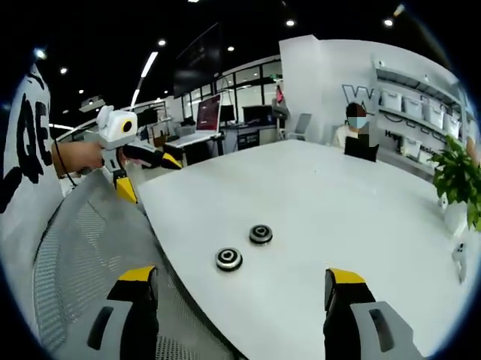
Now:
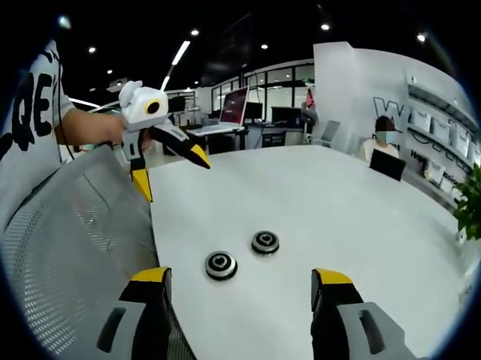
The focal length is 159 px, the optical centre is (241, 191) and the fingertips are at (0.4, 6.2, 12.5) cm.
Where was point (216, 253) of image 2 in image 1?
[224, 249]
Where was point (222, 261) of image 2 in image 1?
[229, 255]
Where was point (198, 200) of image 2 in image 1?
[192, 207]
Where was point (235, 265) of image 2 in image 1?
[240, 257]
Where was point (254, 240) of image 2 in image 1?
[251, 233]
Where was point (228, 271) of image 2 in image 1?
[235, 263]
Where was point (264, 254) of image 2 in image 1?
[261, 244]
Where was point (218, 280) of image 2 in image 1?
[227, 271]
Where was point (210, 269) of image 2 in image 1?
[219, 263]
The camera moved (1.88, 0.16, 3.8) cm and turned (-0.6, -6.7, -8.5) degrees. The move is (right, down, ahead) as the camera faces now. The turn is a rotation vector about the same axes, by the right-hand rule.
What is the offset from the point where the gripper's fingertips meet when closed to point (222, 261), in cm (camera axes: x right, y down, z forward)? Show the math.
In image 1: (229, 255)
Lens distortion: small
With the camera's turn undone = (229, 255) rotated by (0.6, 6.7, 8.5) degrees = (238, 252)
Parallax in x = 238 - 222 = 16 px
Pixels from centre = 238 - 241 = -3 px
Depth = (focal length * move right - pixels from centre * move ahead) / parallax = (159 * 1.88 - (-3) * 3.8) / 16 = (298.92 - (-11.4)) / 16 = 310.32 / 16 = 19.4 cm
Right of the camera ≈ -2.6 cm
Down from the camera ≈ 9.1 cm
From the fingertips = (right, down, depth) - fingertips = (-2.6, 9.1, 19.4) - (0.4, 6.2, 12.5) = (-3.0, 2.9, 6.9) cm
Between the fingers? no
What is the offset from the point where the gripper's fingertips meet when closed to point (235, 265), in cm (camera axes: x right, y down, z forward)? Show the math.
In image 1: (240, 257)
Lens distortion: small
With the camera's turn undone = (240, 257) rotated by (0.6, 6.7, 8.5) degrees = (249, 256)
Parallax in x = 249 - 235 = 14 px
Pixels from centre = 249 - 241 = 8 px
Depth = (focal length * move right - pixels from centre * move ahead) / parallax = (159 * 1.88 - 8 * 3.8) / 14 = (298.92 - 30.4) / 14 = 268.52 / 14 = 19.2 cm
Right of the camera ≈ -0.8 cm
Down from the camera ≈ 9.6 cm
From the fingertips = (right, down, depth) - fingertips = (-0.8, 9.6, 19.2) - (0.4, 6.2, 12.5) = (-1.2, 3.4, 6.7) cm
Between the fingers? no
